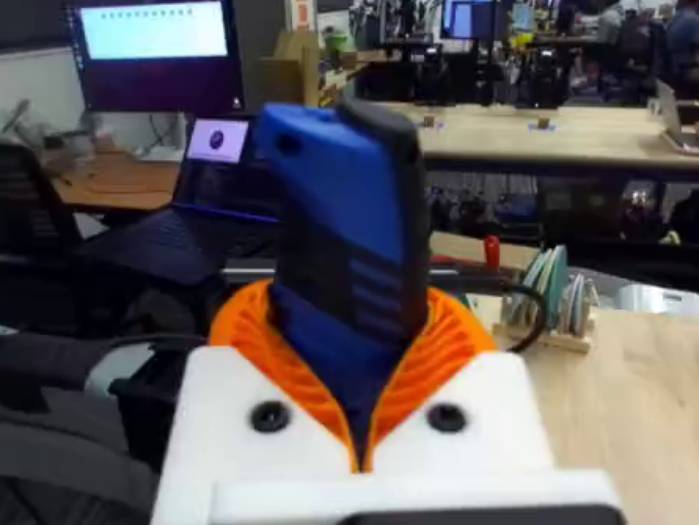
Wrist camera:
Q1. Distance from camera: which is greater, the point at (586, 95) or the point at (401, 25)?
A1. The point at (586, 95), it's more distant.

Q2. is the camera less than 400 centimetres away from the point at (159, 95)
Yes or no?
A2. Yes.

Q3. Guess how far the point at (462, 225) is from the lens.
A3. Estimated at 305 centimetres.

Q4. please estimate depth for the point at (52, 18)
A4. Approximately 253 centimetres.

